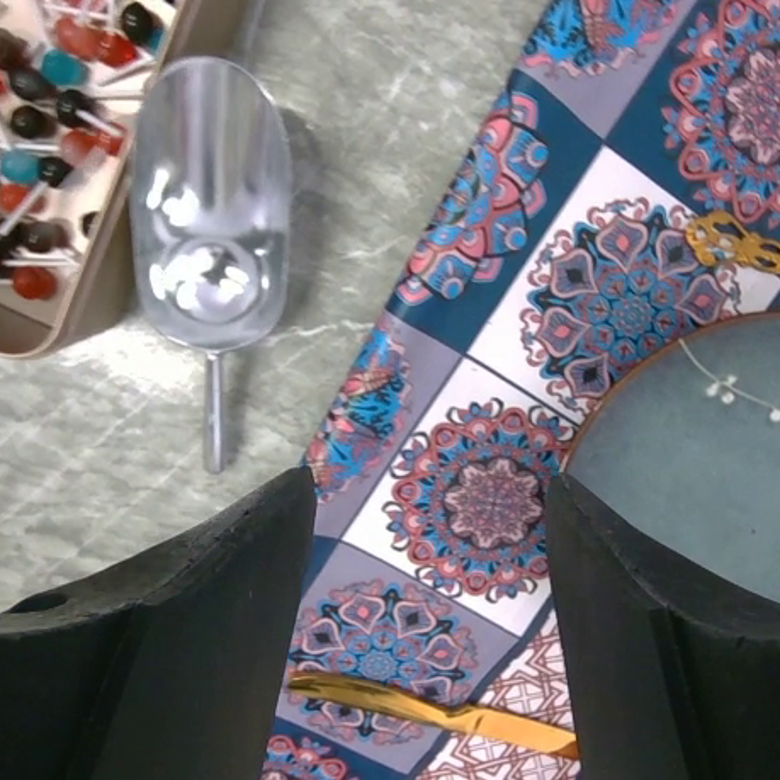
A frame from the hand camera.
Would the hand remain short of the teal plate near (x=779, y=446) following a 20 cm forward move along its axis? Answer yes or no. no
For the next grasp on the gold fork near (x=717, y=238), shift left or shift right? right
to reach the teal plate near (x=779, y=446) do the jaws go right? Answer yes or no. yes
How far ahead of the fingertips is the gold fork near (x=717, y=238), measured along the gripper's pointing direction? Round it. 18 cm
